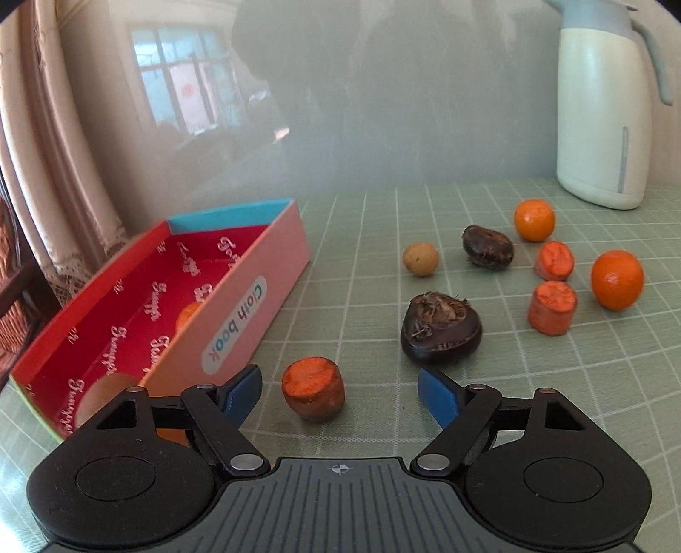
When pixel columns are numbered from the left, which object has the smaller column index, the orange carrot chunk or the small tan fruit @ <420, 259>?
the orange carrot chunk

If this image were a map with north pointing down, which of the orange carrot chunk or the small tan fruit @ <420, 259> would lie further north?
the orange carrot chunk

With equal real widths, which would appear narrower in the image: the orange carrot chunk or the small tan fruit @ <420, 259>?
the small tan fruit

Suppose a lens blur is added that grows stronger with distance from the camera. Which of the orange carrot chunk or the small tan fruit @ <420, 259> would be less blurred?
the orange carrot chunk

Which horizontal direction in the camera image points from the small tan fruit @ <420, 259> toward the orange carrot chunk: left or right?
left

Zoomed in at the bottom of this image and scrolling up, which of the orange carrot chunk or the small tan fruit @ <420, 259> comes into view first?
the orange carrot chunk

